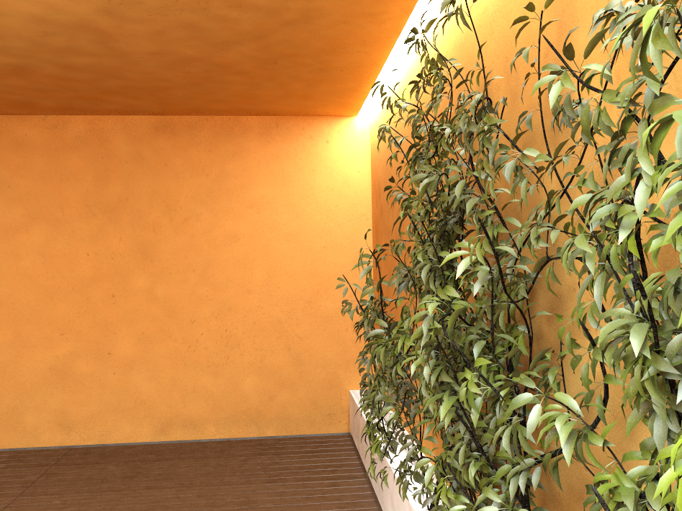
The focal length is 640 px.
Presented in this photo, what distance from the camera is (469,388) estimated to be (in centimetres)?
145

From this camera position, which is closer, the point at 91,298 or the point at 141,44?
the point at 141,44

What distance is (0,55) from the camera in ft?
13.6

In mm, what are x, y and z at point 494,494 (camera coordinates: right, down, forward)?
(407, 634, 1690)

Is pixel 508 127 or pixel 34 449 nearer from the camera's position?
pixel 508 127

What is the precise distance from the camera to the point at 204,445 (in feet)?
18.6

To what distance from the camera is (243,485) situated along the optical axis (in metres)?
4.63

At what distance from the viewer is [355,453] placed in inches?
210

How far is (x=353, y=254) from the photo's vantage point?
19.9 feet

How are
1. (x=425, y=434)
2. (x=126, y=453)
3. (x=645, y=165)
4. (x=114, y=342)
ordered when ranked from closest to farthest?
(x=645, y=165) < (x=425, y=434) < (x=126, y=453) < (x=114, y=342)

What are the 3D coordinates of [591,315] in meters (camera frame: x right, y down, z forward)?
(0.58, 0.14, 1.48)

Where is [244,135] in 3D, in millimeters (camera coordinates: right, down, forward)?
(-901, -1120, 5975)

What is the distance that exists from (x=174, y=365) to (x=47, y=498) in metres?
1.67

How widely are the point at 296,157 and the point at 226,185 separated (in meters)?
0.70

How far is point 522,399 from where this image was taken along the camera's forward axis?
4.78 feet

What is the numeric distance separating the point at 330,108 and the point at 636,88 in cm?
477

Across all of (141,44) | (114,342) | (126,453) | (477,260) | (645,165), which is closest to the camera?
(645,165)

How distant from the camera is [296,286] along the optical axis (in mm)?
6005

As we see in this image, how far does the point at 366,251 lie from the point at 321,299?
2.06 feet

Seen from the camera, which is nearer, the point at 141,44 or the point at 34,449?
the point at 141,44

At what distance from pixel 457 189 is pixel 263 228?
4.12 meters

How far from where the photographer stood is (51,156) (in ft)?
19.0

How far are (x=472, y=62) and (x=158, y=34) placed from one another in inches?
77.8
